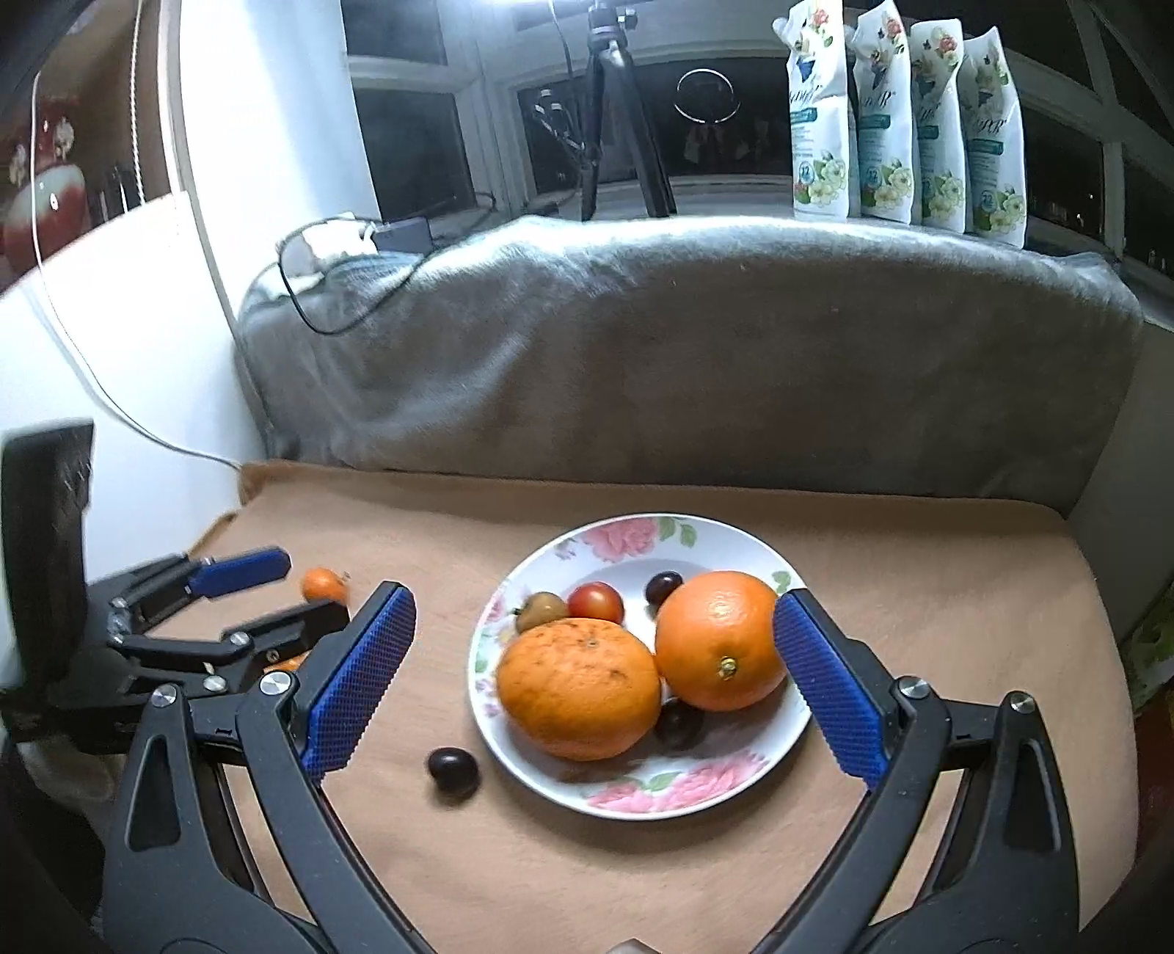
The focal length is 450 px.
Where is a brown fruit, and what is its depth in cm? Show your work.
Position in the image: (541, 611)
Edge pixels: (515, 619), (563, 601)
Apparent size = √((563 - 515)² + (619 - 601)²) = 51 px
Actual size ≈ 2.7 cm
Depth = focal length · actual size / apparent size = 450 · 2.7 / 51 = 23.8 cm
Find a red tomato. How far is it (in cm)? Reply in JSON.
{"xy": [596, 602], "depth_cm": 23.3}
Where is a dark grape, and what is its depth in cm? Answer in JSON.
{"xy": [453, 767], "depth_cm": 17.3}
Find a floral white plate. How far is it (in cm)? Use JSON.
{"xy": [734, 533], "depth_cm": 25.3}
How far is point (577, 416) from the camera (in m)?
0.29
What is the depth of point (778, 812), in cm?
14.5
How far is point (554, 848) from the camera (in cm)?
14.9
